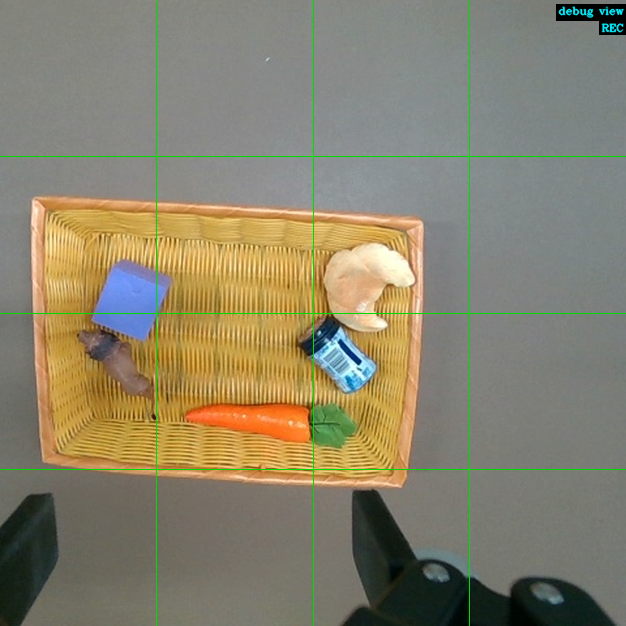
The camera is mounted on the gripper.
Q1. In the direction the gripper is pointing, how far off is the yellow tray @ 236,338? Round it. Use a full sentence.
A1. For the fingertips to be even with the yellow tray @ 236,338, the arm must advance 42 centimeters.

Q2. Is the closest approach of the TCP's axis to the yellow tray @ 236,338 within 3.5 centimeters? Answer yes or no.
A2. Yes.

